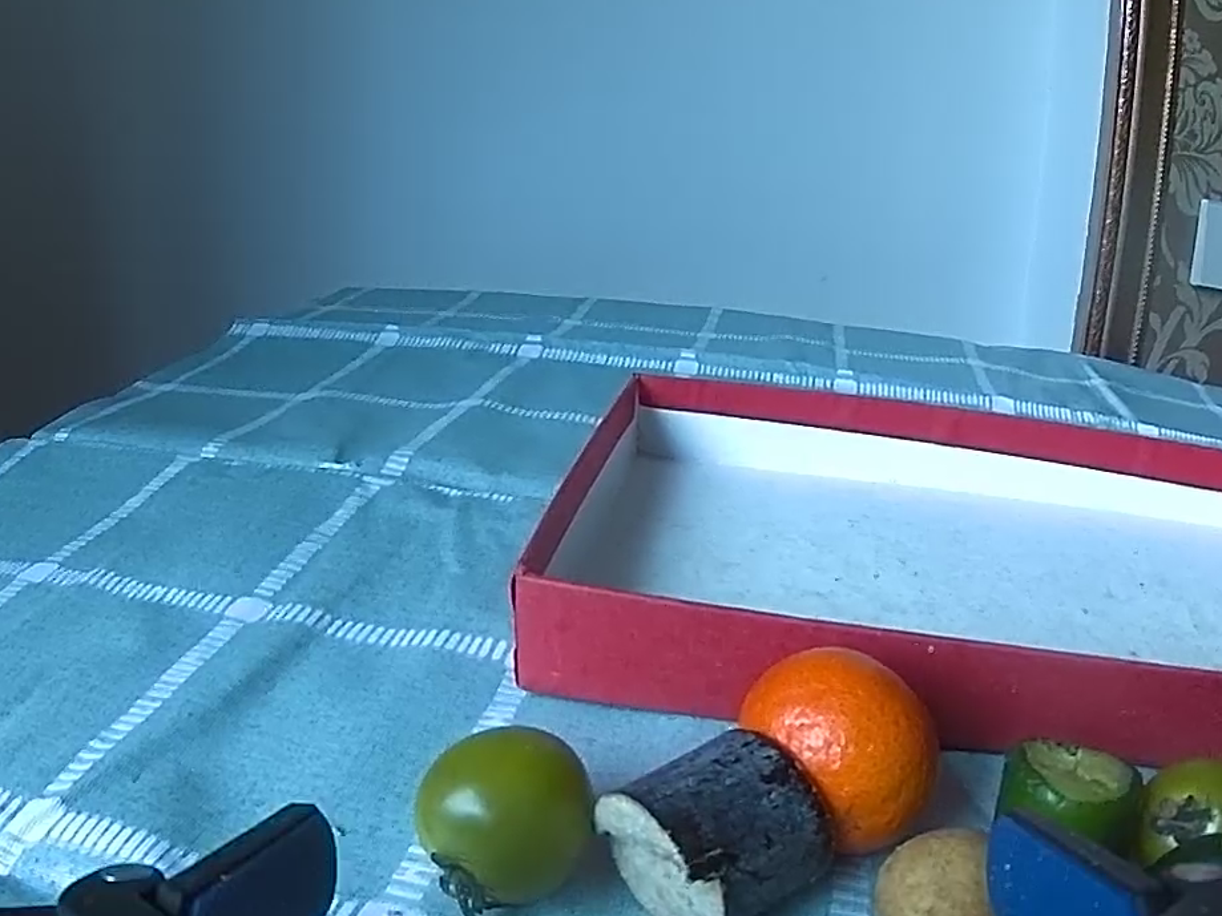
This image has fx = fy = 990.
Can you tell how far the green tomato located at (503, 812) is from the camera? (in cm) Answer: 17.7 cm.
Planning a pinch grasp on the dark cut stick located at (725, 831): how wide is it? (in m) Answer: 0.041 m.
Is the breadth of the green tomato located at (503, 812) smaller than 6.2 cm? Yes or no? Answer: Yes.
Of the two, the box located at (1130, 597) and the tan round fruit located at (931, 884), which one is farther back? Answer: The box.
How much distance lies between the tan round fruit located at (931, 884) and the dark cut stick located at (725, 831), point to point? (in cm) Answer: 4.0 cm.
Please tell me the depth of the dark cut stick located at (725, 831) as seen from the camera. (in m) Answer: 0.173 m.
